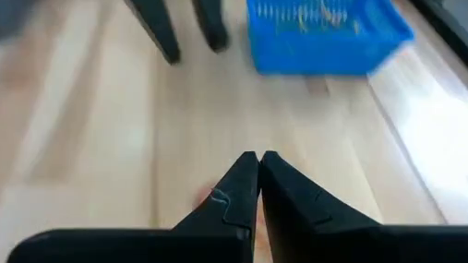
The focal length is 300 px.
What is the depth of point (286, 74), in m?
0.304
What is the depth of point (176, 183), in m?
0.217
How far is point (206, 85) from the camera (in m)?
0.282
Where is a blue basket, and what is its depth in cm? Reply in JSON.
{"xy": [327, 25], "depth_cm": 35.8}
